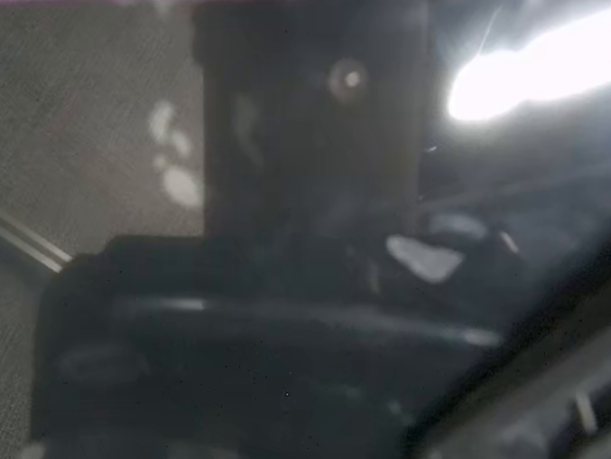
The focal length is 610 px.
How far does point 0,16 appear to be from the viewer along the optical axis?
4.8cm

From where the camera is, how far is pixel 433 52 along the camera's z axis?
5.0 cm

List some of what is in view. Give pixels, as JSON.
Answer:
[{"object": "phone", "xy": [277, 215]}]

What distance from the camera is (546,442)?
0.056 meters

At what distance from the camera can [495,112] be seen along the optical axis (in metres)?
0.052

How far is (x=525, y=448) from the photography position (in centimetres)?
5.7

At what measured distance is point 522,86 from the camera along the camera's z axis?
0.168 feet

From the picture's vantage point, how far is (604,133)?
52mm

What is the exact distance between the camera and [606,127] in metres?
0.052
